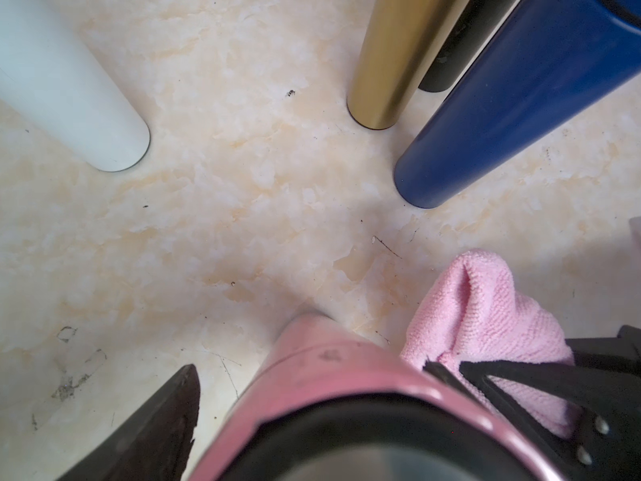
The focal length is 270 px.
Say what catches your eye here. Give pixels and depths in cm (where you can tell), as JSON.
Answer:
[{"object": "pink cloth", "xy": [489, 316], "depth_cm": 15.5}, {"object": "blue thermos", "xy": [522, 104], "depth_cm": 15.0}, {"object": "pink thermos", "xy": [335, 395]}, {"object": "worktop", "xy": [210, 207], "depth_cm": 26.0}]

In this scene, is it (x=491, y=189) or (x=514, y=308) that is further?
(x=491, y=189)

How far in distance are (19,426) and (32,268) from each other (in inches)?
4.64

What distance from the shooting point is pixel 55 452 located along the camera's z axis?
0.673 feet

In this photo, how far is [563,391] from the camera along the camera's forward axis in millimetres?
143

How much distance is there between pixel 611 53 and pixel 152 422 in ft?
0.675

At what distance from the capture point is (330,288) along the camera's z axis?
0.261m

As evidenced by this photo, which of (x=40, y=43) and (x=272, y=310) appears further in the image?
(x=272, y=310)

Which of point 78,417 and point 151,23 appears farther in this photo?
point 151,23

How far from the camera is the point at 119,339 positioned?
226 mm

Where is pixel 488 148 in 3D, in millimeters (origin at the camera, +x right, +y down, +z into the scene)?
(113, -58, 186)

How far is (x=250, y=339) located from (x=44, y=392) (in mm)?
168

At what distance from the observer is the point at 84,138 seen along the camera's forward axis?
0.674 feet

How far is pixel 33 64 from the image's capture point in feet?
0.483

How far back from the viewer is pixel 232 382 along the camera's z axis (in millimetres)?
232

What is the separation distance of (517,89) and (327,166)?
17.1 centimetres

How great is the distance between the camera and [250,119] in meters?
0.286

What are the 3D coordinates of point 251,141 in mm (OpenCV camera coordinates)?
(-74, -100, 281)
